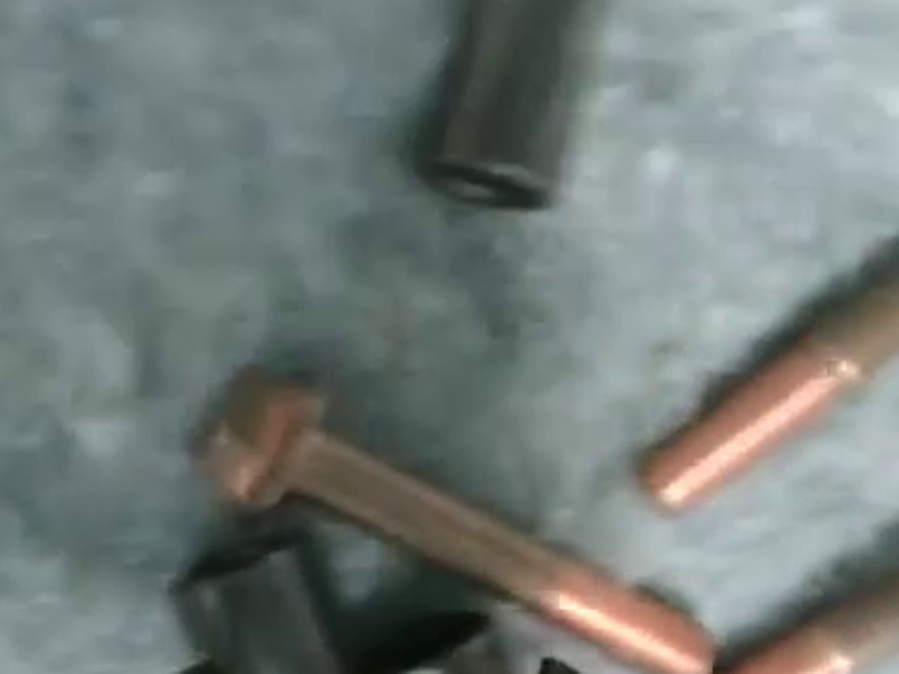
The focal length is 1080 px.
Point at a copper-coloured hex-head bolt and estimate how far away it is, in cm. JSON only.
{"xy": [261, 448], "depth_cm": 12.4}
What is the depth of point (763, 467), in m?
0.15
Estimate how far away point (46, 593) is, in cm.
13.2
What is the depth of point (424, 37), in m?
0.14
